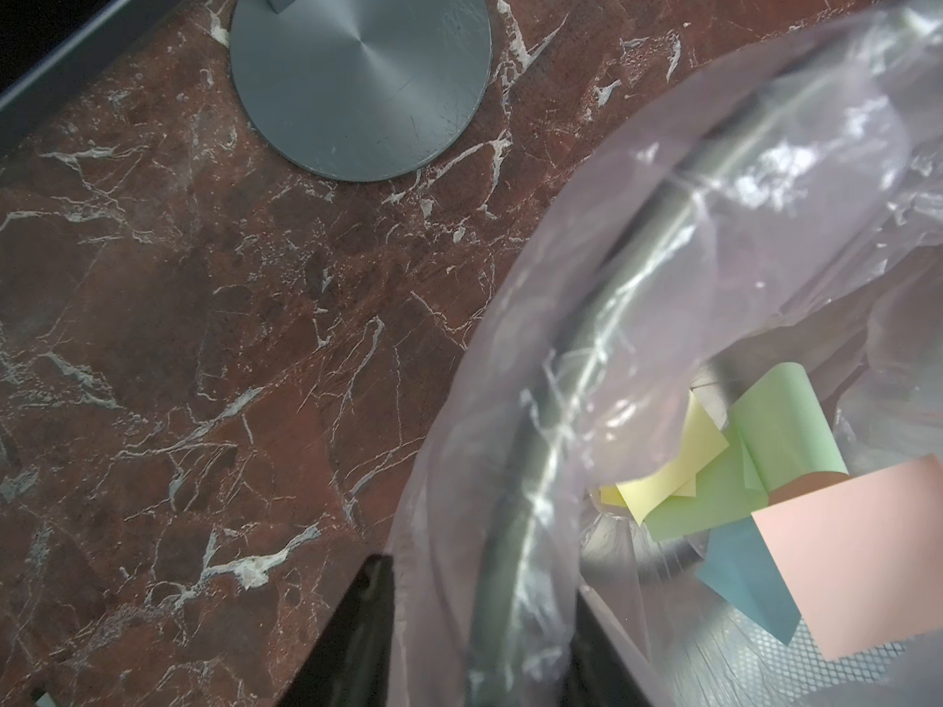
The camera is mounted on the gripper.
The Euclidean distance from the pink sticky note at (891,562) to the green note at (776,416) measures 6.5cm.
In reality, the green note at (776,416) is 3.9cm wide.
Between the green note at (776,416) and the pink sticky note at (891,562), the more distant from the lens is the green note.
